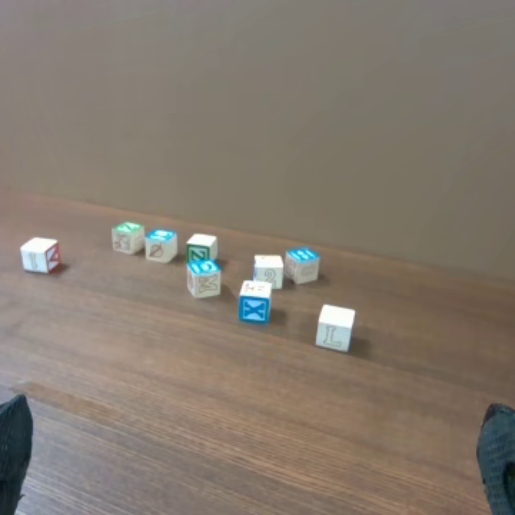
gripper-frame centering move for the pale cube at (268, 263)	Right 1.1 cm, down 15.4 cm
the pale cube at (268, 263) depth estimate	52.3 cm
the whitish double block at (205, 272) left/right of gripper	Left
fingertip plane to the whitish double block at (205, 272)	36.9 cm
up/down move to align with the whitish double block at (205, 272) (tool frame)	Down 14.9 cm
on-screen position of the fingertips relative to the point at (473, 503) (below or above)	Above
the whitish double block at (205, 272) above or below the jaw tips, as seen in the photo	Above
